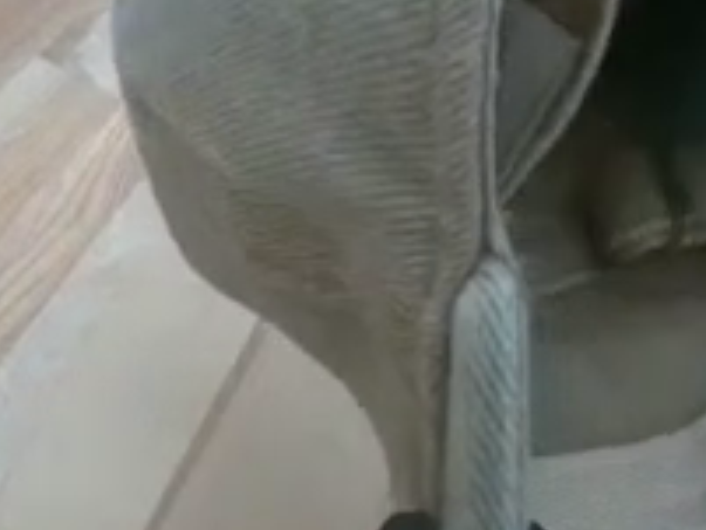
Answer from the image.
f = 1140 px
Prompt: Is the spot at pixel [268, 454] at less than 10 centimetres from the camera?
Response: nope

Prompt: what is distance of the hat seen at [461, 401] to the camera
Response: around 9.1 centimetres

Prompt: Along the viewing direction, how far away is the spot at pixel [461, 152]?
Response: around 10.0 centimetres

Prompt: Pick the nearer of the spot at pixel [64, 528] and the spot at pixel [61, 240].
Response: the spot at pixel [64, 528]

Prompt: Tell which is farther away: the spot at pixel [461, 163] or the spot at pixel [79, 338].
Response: the spot at pixel [79, 338]

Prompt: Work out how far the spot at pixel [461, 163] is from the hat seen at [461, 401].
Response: around 2.2 centimetres

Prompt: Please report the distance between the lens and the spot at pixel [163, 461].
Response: around 24.1 centimetres

